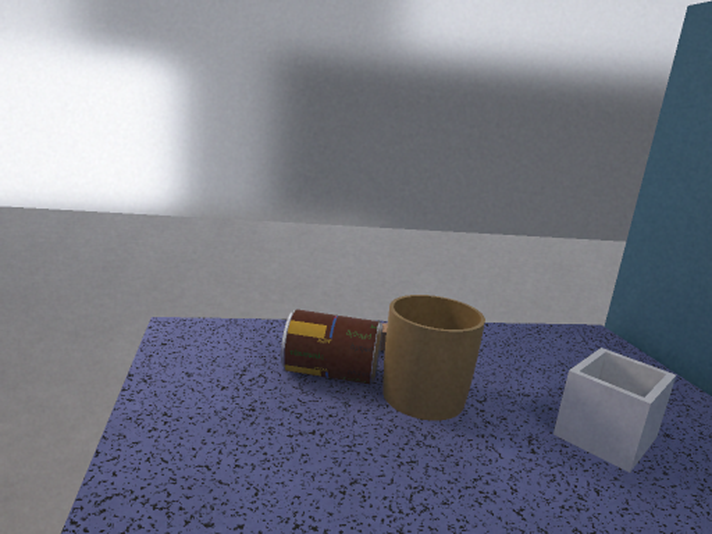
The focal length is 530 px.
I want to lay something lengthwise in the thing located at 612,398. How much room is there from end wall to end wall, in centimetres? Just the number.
8
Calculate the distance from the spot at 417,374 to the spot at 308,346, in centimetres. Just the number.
13
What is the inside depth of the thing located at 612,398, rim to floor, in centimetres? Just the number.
7
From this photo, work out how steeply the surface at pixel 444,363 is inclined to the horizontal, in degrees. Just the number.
88
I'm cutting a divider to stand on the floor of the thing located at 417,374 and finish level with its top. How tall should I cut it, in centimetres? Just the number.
10
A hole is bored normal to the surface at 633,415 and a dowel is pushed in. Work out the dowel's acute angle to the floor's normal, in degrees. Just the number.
90
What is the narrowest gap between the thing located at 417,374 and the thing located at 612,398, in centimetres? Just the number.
9
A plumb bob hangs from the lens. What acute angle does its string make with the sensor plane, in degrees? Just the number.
17
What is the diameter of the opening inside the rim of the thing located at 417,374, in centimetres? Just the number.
10
